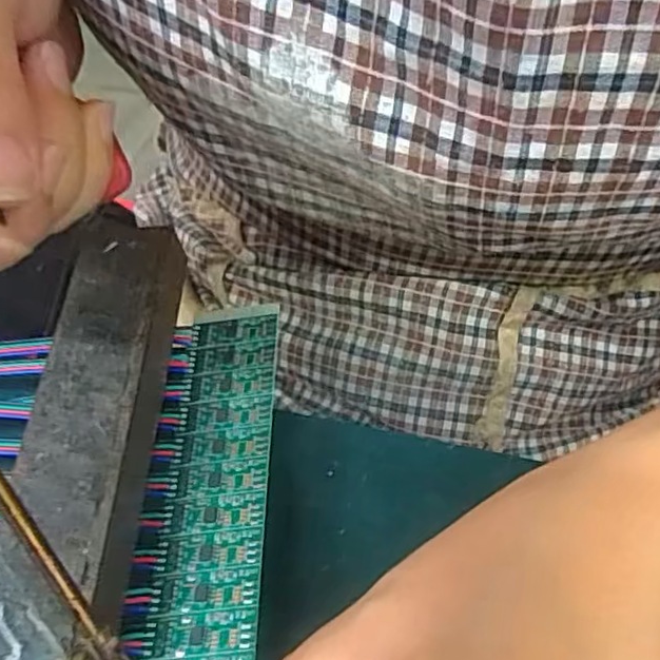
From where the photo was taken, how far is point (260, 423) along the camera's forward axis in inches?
8.60

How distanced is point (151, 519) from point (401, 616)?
103 mm

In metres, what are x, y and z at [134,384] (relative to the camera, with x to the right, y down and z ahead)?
(-0.059, 0.019, 0.214)

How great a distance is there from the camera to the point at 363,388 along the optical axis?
0.30 meters

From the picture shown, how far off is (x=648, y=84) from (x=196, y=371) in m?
0.17

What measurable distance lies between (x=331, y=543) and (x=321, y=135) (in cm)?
12.4

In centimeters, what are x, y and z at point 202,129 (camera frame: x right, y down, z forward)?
(-3.9, -6.3, 23.4)

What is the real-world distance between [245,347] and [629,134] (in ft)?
0.47

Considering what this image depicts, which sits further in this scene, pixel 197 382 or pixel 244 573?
pixel 197 382

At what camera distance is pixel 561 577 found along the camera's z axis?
0.11 meters

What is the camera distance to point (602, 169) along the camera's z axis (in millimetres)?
165

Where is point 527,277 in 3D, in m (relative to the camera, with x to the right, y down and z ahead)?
(0.084, -0.020, 0.270)

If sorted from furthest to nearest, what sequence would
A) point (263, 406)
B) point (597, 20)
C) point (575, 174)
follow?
1. point (263, 406)
2. point (575, 174)
3. point (597, 20)

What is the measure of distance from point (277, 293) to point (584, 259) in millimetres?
138

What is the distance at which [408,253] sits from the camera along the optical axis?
271 mm

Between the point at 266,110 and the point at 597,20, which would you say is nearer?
the point at 597,20

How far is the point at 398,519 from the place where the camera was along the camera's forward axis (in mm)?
212

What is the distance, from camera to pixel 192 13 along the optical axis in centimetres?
19.0

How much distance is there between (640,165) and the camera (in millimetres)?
163

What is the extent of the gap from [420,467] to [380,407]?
0.08 m

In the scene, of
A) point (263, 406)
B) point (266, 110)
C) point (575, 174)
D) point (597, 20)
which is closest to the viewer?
point (597, 20)

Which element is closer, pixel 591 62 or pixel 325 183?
pixel 591 62

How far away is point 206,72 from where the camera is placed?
202 millimetres
